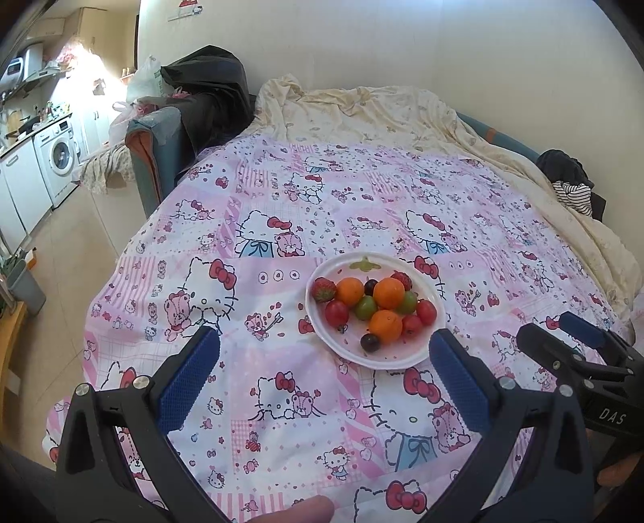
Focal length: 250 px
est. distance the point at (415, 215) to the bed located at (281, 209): 28 cm
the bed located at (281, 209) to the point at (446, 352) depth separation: 39 cm
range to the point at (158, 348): 22 cm
